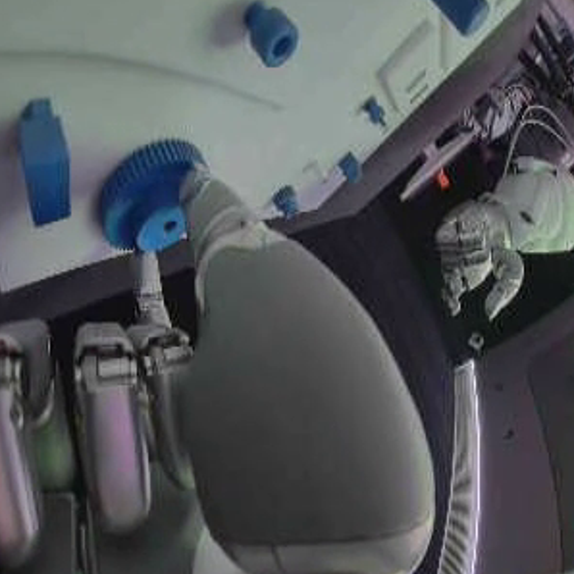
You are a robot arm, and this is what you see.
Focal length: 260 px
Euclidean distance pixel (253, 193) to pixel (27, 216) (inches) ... 6.5
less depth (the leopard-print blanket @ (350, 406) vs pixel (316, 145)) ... not in frame
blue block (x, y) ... (45, 158)
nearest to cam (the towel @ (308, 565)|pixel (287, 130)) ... not found
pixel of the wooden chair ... not in this picture
